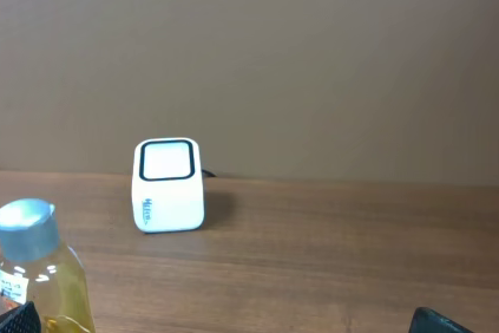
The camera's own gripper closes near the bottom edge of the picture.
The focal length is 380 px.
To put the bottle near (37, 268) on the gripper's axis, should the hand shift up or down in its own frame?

Down.

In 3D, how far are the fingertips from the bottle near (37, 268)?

Roughly 151 millimeters.

